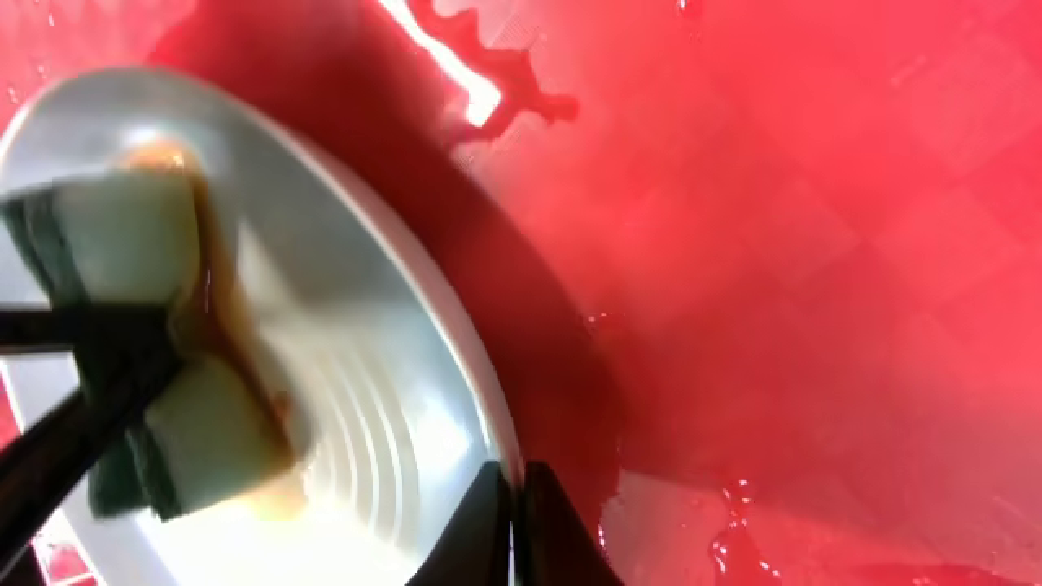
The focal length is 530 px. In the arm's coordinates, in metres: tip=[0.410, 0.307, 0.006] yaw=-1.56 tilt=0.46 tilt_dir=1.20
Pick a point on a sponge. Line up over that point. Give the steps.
Sponge: at (106, 233)
Spot straight below the gripper: (542, 450)
Error right in the image ≈ -0.098 m
Error up in the image ≈ 0.040 m
Image right, in the arm's axes = (cos(yaw), sin(yaw)) = (cos(-1.56), sin(-1.56)) = (0.011, -1.000)
Image up, in the arm's axes = (-sin(yaw), cos(yaw)) = (1.000, 0.011)
Move = error right * image right + error up * image up = -0.098 * (0.011, -1.000) + 0.040 * (1.000, 0.011) = (0.039, 0.098) m
New position = tip + move = (0.410, 0.307) + (0.039, 0.098) = (0.449, 0.405) m
Distance to move = sqrt(0.039^2 + 0.098^2) = 0.105 m
Lined up already (within 0.02 m)? 0.105 >= 0.02, so no
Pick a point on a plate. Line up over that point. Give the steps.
Plate: at (367, 334)
Spot straight below the gripper: (542, 450)
Error right in the image ≈ -0.037 m
Error up in the image ≈ 0.021 m
Image right, in the arm's axes = (cos(yaw), sin(yaw)) = (cos(-1.56), sin(-1.56)) = (0.011, -1.000)
Image up, in the arm's axes = (-sin(yaw), cos(yaw)) = (1.000, 0.011)
Move = error right * image right + error up * image up = -0.037 * (0.011, -1.000) + 0.021 * (1.000, 0.011) = (0.021, 0.037) m
New position = tip + move = (0.410, 0.307) + (0.021, 0.037) = (0.431, 0.344) m
Distance to move = sqrt(0.021^2 + 0.037^2) = 0.043 m
Lined up already (within 0.02 m)? 0.043 >= 0.02, so no
